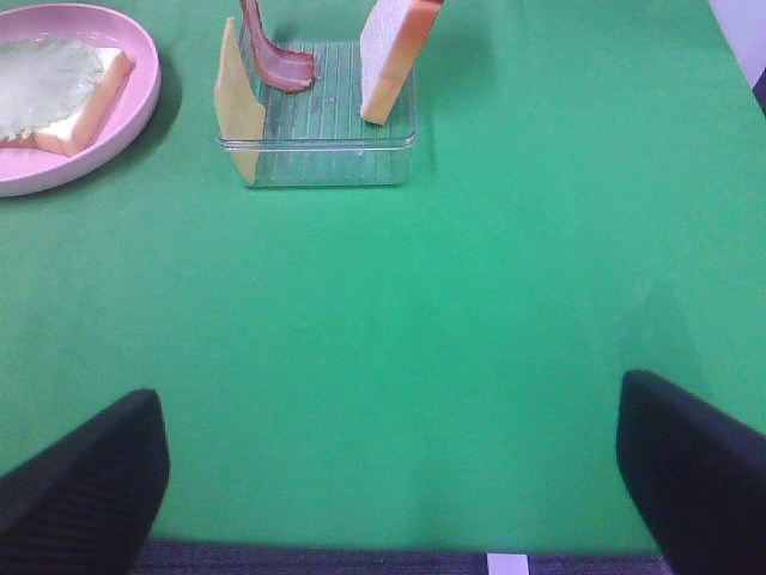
If you kept only the pixel columns with index above width / 2, would the part of the pink plate at <28, 170> still be visible?

no

Would cropping away the right half of the photo leave the part of the pink plate at <28, 170> in it?

yes

